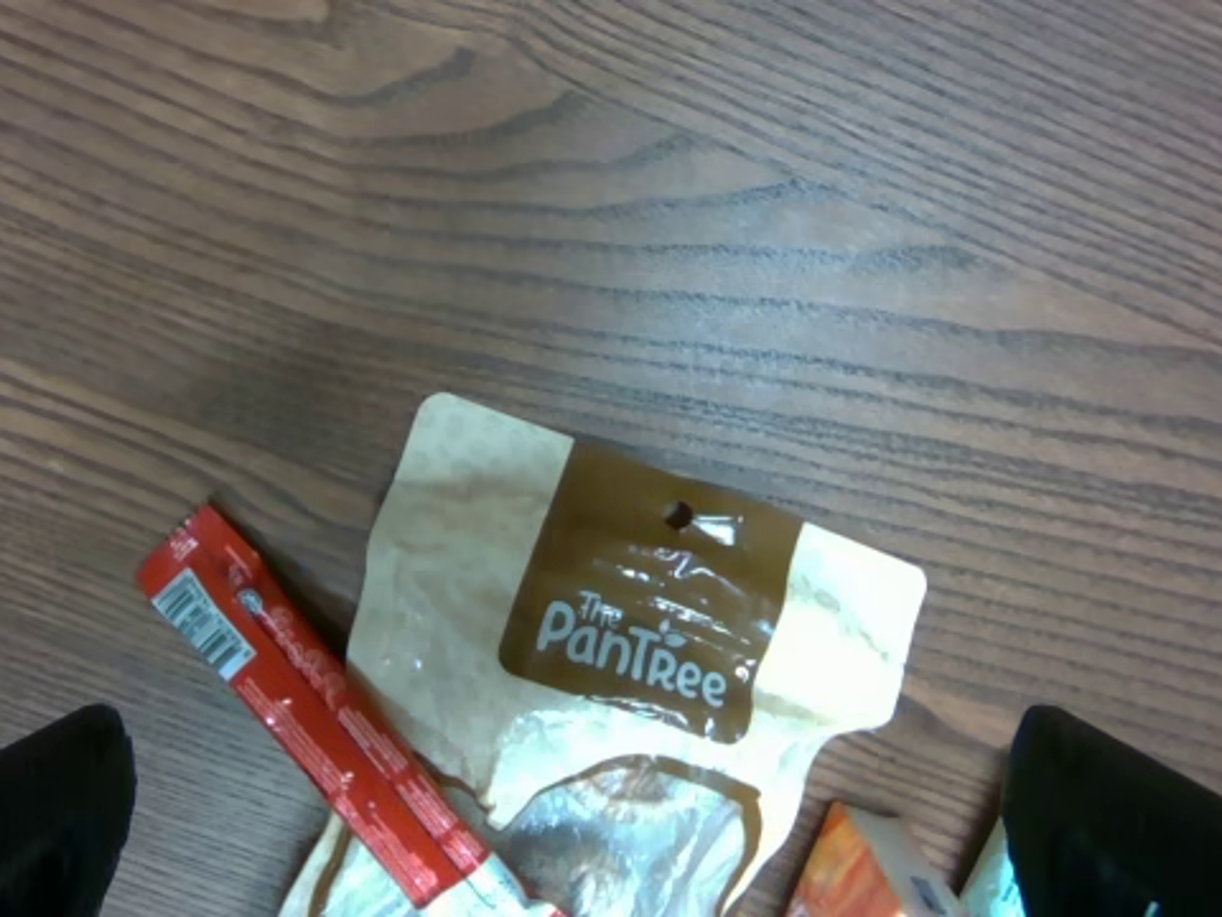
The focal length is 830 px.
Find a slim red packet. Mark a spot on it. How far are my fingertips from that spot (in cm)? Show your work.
Where the fingertips would meet: at (546, 753), depth ≈ 9.5 cm
Slim red packet: at (215, 594), depth ≈ 23.2 cm
Forward = object depth - fingertip depth = 23.2 - 9.5 = 13.7 cm
Right of the fingertips ≈ -9.5 cm
Down from the fingertips ≈ 0.4 cm
Distance = √(forward² + right² + down²) = √(13.7² + (-9.5)² + 0.4²) = 16.7 cm
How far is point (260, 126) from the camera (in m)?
0.219
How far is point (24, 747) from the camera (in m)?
0.081
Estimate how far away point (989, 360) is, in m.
0.233
